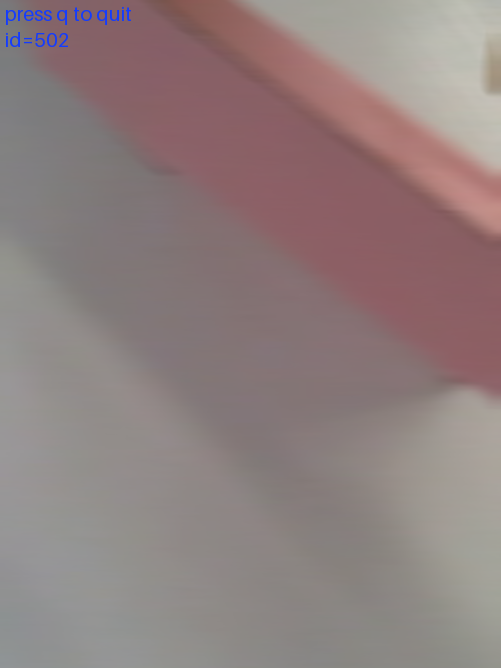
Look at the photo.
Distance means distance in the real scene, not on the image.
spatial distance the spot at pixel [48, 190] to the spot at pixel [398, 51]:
157 mm
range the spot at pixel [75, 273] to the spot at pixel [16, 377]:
52 mm
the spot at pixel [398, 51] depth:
270 mm
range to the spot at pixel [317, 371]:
262 mm
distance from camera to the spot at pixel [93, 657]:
264 mm
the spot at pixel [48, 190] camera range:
300 mm
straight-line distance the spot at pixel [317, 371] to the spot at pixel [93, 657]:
150 mm
